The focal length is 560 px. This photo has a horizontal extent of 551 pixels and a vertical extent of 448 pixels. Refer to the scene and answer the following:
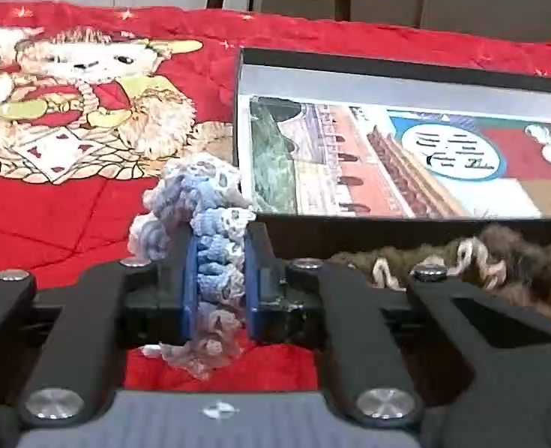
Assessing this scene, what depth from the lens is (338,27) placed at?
2.053 feet

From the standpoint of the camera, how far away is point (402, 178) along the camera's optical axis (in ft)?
1.162

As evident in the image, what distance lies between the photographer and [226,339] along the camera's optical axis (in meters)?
0.152

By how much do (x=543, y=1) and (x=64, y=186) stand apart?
1.606 m

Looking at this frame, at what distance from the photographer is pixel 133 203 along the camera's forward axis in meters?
0.304

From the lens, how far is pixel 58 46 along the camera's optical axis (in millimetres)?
484

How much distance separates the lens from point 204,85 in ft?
1.461

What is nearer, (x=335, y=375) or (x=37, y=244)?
(x=335, y=375)

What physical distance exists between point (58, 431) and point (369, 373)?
0.130 ft

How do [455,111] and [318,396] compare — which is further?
[455,111]

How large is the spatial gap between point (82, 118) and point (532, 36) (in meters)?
1.547

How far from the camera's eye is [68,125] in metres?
0.362

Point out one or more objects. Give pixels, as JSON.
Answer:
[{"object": "blue crocheted scrunchie", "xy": [199, 226]}]

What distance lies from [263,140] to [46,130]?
147mm

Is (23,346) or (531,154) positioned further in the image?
(531,154)

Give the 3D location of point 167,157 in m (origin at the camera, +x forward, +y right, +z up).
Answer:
(0.351, -0.069, 0.042)

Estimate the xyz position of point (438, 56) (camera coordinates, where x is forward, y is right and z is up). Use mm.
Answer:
(588, 185, 179)

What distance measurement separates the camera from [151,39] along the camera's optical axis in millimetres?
531
